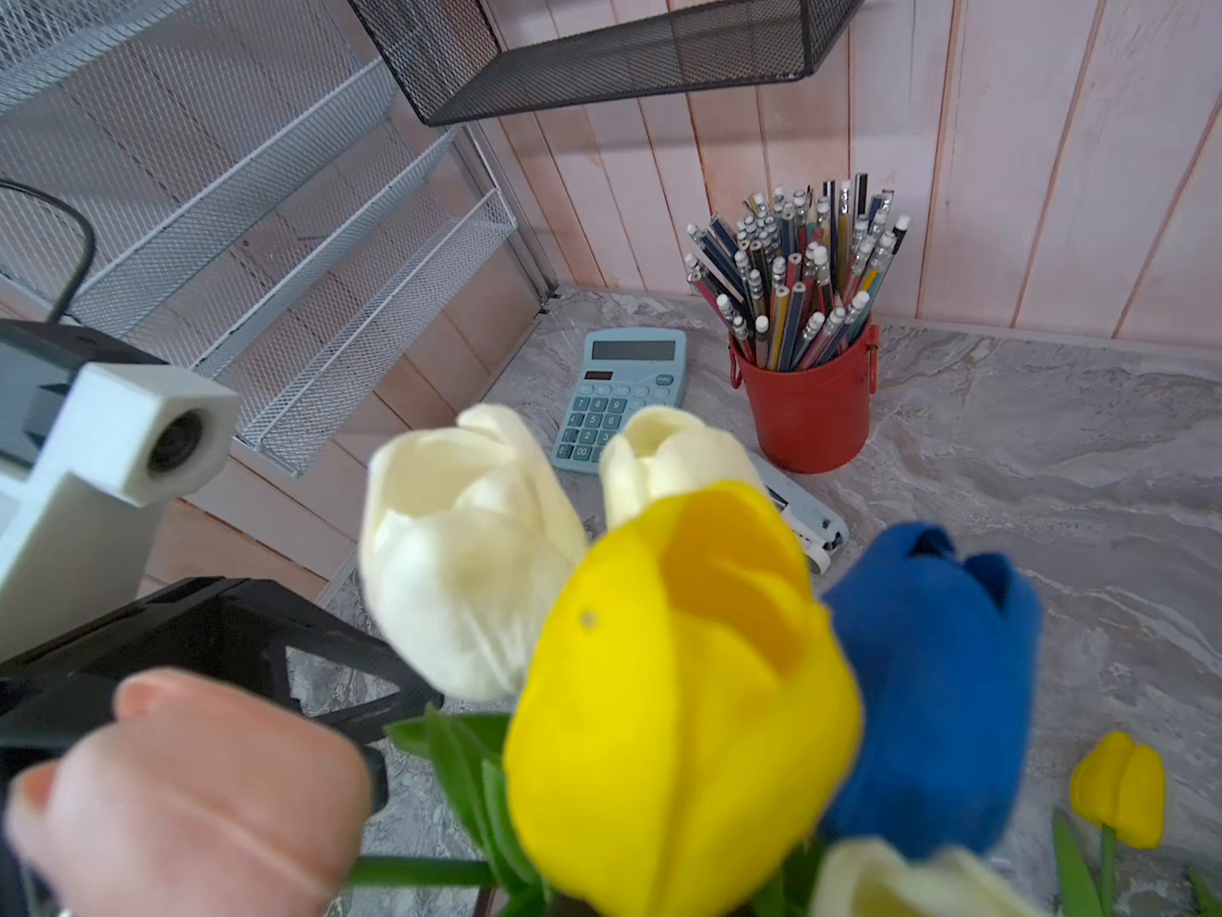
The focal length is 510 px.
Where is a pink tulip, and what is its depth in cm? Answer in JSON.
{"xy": [189, 800], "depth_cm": 7.3}
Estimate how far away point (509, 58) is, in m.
0.449
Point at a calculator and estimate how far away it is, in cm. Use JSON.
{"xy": [632, 374], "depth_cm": 52.5}
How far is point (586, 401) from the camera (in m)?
0.533
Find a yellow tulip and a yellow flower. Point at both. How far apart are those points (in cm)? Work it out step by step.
Yellow tulip: pixel (1116, 788), depth ≈ 24.4 cm
Yellow flower: pixel (678, 753), depth ≈ 6.0 cm
Gap in the image plane ≈ 24.8 cm
Depth gap = 24.4 − 6.0 = 18.4 cm
Total distance = √(gap in the image plane² + depth gap²) = √(24.8² + 18.4²) = 30.9 cm
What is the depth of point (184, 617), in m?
0.145
